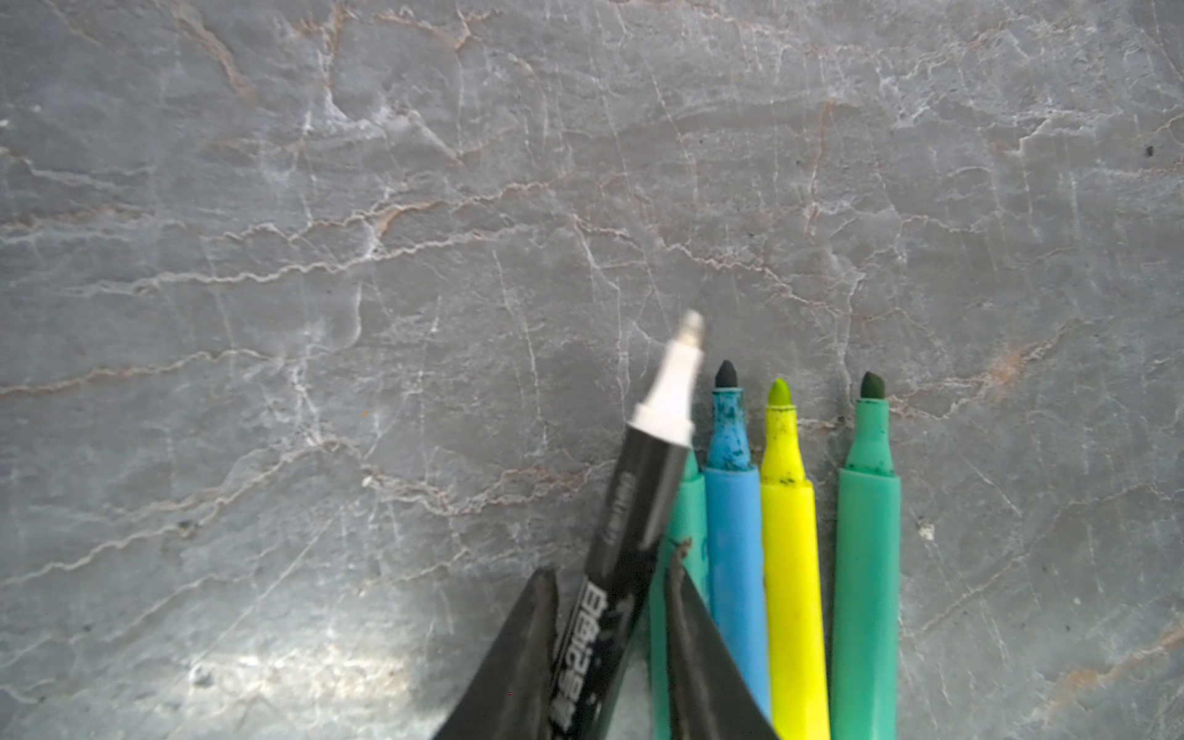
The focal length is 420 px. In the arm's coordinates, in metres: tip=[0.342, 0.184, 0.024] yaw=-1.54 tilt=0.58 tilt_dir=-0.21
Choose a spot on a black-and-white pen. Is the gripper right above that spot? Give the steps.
Black-and-white pen: at (633, 501)
Where the gripper would land: (602, 594)
Error right in the picture ≈ 0.005 m
Error up in the picture ≈ 0.022 m
Picture right, in the arm's axes = (cos(yaw), sin(yaw)) = (cos(-1.54), sin(-1.54)) = (0.031, -1.000)
Picture up, in the arm's axes = (-sin(yaw), cos(yaw)) = (1.000, 0.031)
Move = error right × picture right + error up × picture up = 0.005 × (0.031, -1.000) + 0.022 × (1.000, 0.031) = (0.022, -0.004) m
Target = tip + move = (0.342, 0.184) + (0.022, -0.004) = (0.364, 0.180) m
Distance to move = √(0.022² + (-0.004)²) = 0.022 m
Lined up (within 0.02 m)? 0.022 ≥ 0.02, so no
